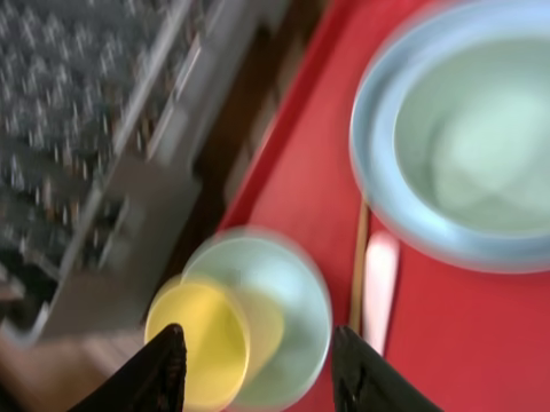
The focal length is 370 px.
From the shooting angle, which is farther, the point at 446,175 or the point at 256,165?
the point at 256,165

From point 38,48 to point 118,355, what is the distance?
1.198ft

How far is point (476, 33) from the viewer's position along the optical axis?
10.38 inches

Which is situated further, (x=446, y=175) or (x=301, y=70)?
(x=301, y=70)

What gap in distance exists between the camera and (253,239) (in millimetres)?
263

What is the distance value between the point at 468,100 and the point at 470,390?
0.19 meters

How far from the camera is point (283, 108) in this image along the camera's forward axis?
0.31 m

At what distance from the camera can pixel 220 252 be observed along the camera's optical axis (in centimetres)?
27.4

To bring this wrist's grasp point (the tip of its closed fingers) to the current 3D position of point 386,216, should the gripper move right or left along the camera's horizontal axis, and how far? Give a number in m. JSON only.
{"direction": "right", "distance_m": 0.082}

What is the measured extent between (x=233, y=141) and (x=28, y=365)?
33.3 centimetres

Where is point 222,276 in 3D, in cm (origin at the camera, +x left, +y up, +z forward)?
(4.1, -5.4, 28.6)

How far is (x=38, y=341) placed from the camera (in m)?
0.26

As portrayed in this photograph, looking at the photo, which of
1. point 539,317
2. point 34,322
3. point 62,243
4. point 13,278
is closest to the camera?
point 539,317

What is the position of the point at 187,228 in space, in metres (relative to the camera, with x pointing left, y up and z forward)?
(0.081, -0.021, 0.341)

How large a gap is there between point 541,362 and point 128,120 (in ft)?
1.01

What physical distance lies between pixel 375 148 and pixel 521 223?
0.11m

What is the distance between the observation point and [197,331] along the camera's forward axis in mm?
245

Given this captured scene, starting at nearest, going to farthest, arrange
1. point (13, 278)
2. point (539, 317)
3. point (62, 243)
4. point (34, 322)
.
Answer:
point (539, 317)
point (34, 322)
point (13, 278)
point (62, 243)

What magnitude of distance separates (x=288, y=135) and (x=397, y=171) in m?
0.09

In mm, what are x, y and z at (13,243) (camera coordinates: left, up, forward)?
(288, -41, 392)

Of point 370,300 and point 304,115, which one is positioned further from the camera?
point 304,115

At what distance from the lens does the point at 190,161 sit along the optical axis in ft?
1.04

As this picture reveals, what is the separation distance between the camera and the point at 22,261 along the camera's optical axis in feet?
1.22

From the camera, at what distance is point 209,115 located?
31.6 centimetres

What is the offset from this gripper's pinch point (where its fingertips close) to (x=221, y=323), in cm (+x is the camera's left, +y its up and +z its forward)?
(3.1, -4.4, 15.4)

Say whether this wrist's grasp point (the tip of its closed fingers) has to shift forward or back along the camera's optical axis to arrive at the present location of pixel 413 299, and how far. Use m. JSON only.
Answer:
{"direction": "forward", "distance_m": 0.167}

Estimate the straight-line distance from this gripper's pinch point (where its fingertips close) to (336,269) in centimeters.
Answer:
19.7
